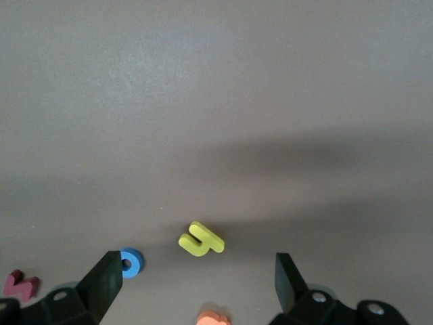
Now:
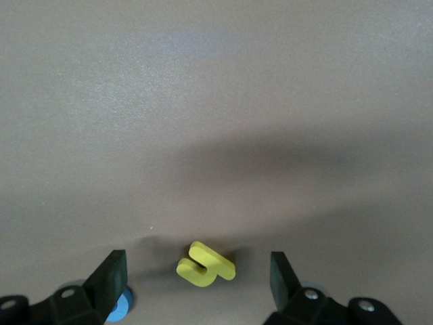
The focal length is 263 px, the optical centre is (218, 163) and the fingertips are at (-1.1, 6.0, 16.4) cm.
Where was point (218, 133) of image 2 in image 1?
[220, 137]
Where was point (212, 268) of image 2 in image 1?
[206, 242]
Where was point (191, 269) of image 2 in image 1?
[190, 242]
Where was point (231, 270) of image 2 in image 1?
[220, 245]
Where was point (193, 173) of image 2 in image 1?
[197, 169]
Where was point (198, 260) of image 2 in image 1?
[196, 236]
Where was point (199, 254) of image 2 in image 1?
[197, 231]
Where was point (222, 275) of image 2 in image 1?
[213, 248]
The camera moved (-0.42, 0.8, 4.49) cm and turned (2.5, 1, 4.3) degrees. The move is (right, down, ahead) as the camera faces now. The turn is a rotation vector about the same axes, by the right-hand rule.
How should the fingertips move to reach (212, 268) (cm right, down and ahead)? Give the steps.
Match in image 1: (206, 242)
Lens distortion: small
Without the rotation = (206, 242) rotated by (-2.5, -1, -4.3) degrees = (208, 256)
Parallax in y = 256 - 268 = -12 px
Pixels from centre = 256 - 163 = 93 px
Depth = (focal length * move down - pixels from centre * move ahead) / parallax = (263 * 0.8 - 93 * 4.49) / (-12) = (210.4 - 417.57) / (-12) = -207.17 / (-12) = 17.3 cm
Right of the camera = (x - centre x) * depth / focal length = (212 - 218) * 17.3 / 263 = -0.4 cm
Down from the camera = (y - centre y) * depth / focal length = (268 - 163) * 17.3 / 263 = 6.9 cm
From the fingertips = (right, down, depth) - fingertips = (-0.4, 6.9, 17.3) - (-1.1, 6.0, 16.4) = (0.7, 0.9, 0.9) cm
Is that point where the fingertips would close? maybe
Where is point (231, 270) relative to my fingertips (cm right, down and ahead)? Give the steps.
Match in image 1: (220, 245)
Lens distortion: small, but there's too little parallax to triangulate reliably
Depth: about 16.4 cm
Right of the camera = (x - centre x) * depth / focal length = (231 - 218) * 16.4 / 263 = 0.8 cm
Down from the camera = (y - centre y) * depth / focal length = (270 - 163) * 16.4 / 263 = 6.7 cm
From the fingertips = (right, down, depth) - fingertips = (0.8, 6.7, 16.4) - (-1.1, 6.0, 16.4) = (1.9, 0.7, 0.0) cm
Is that point where the fingertips would close? yes
